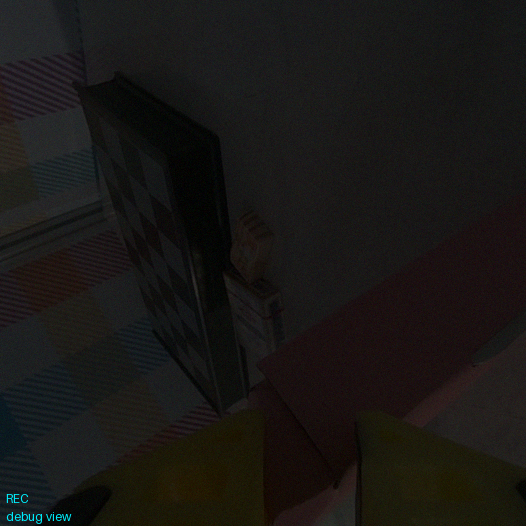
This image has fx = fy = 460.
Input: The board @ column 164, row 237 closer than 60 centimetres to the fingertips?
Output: yep
